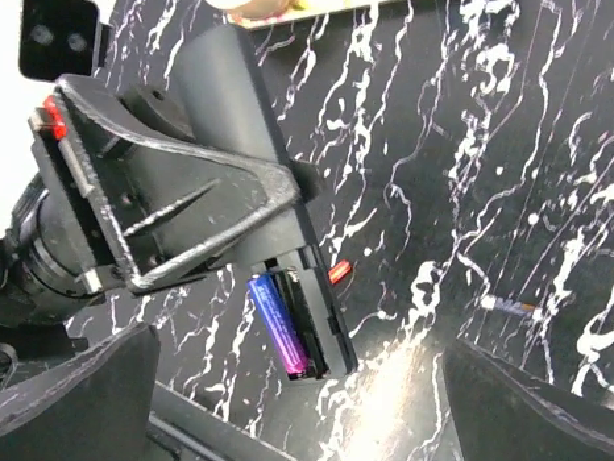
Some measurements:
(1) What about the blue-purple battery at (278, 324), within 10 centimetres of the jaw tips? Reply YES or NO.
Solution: YES
